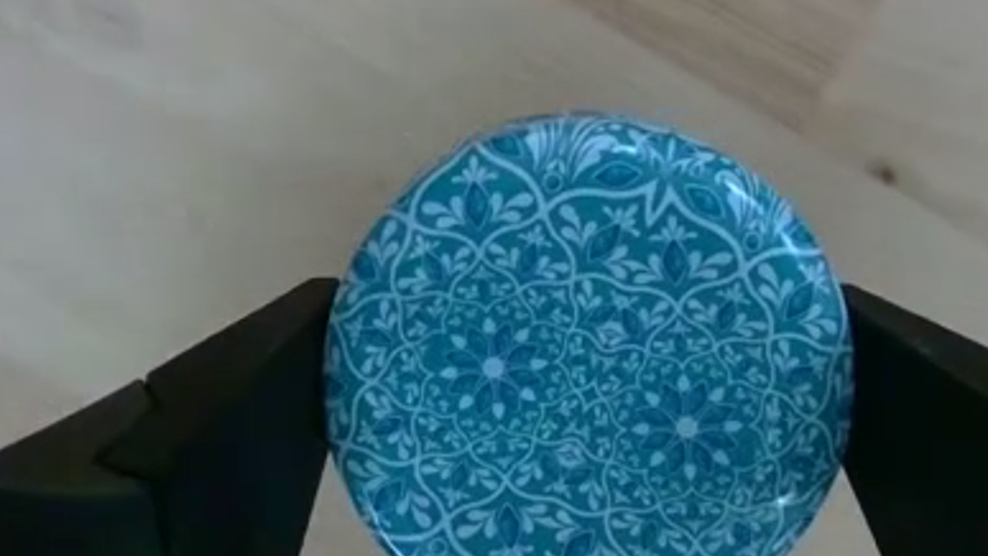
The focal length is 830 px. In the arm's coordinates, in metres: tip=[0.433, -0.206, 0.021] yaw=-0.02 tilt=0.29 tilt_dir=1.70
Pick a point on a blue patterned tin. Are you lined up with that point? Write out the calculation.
Blue patterned tin: pixel (588, 365)
Going straight down, the gripper lands at: (576, 318)
Error right in the picture ≈ 0.000 m
Error up in the picture ≈ -0.001 m
Picture right, in the arm's axes = (cos(yaw), sin(yaw)) = (cos(-0.02), sin(-0.02)) = (1.000, -0.020)
Picture up, in the arm's axes = (-sin(yaw), cos(yaw)) = (0.020, 1.000)
Move = error right × picture right + error up × picture up = 0.000 × (1.000, -0.020) + (-0.001) × (0.020, 1.000) = (0.000, -0.001) m
New position = tip + move = (0.433, -0.206) + (0.000, -0.001) = (0.433, -0.207) m
Length of the move = √(0.000² + (-0.001)²) = 0.001 m
Lined up (within 0.02 m)? 0.001 < 0.02, so yes
